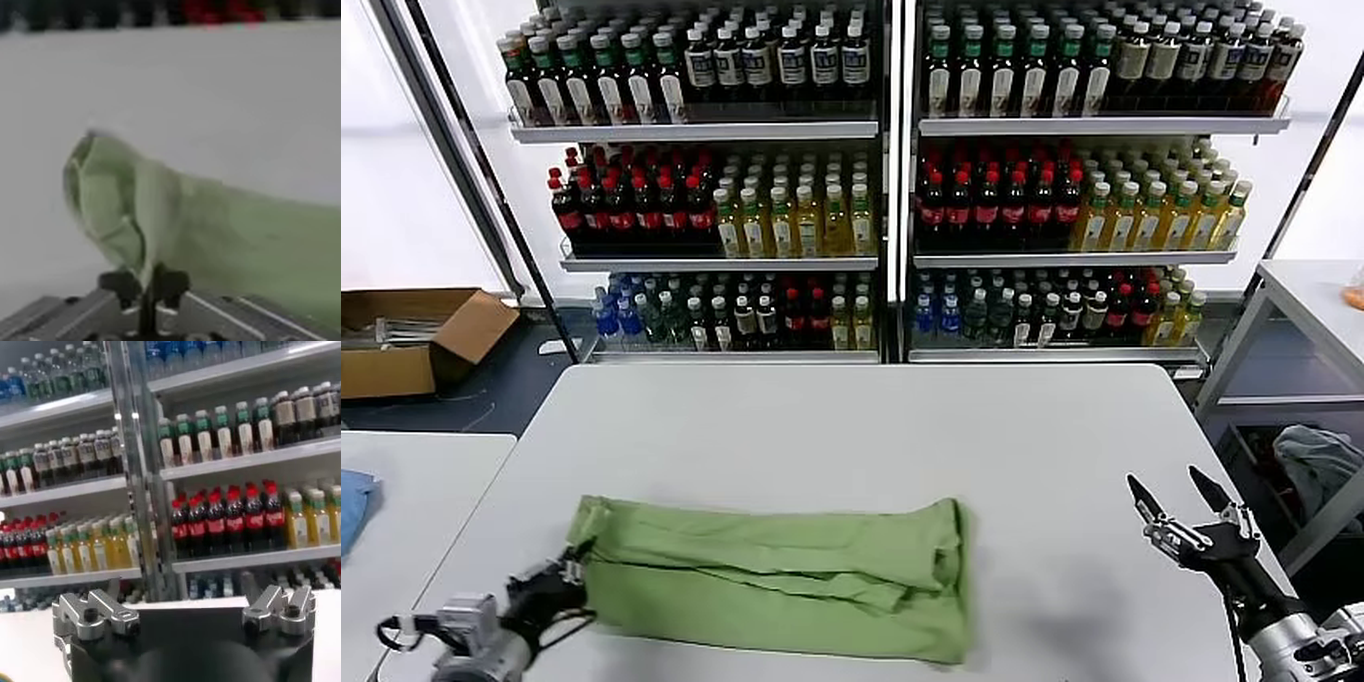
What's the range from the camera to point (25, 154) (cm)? 42.1 centimetres
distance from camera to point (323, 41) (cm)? 57.2 centimetres
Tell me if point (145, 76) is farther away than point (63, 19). no
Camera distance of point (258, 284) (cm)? 29.1 centimetres
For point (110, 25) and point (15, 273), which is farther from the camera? point (110, 25)
